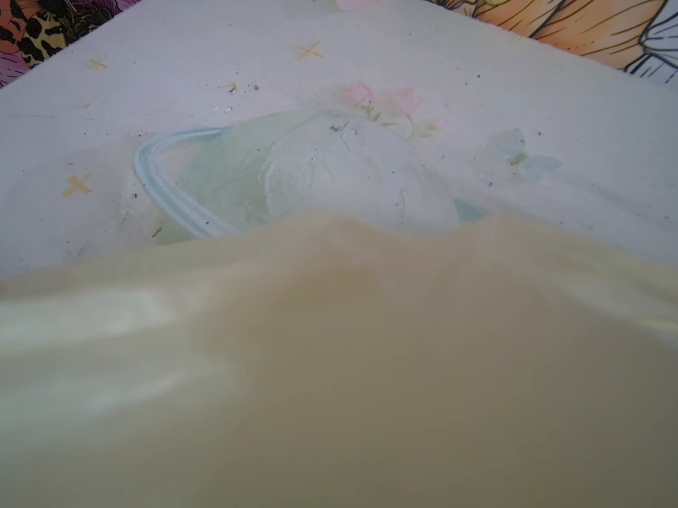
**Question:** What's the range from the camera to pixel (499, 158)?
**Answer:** 22.1 cm.

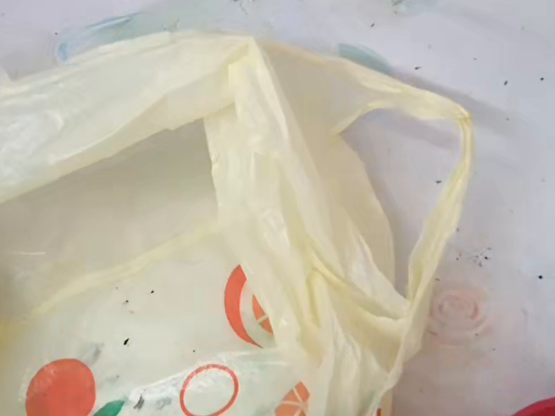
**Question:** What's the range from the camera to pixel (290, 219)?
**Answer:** 26.4 cm.

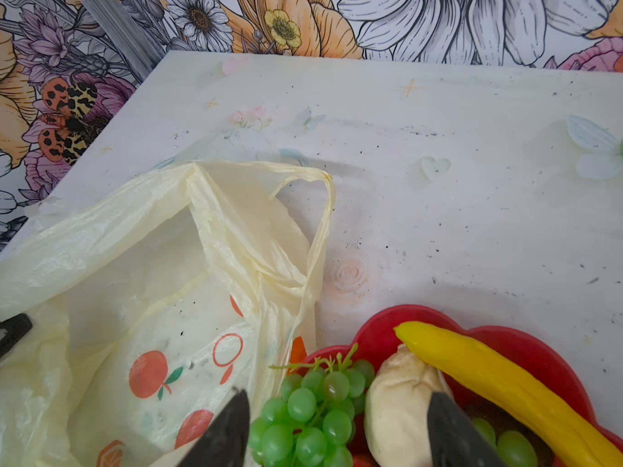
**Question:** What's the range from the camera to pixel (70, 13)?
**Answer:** 58.8 cm.

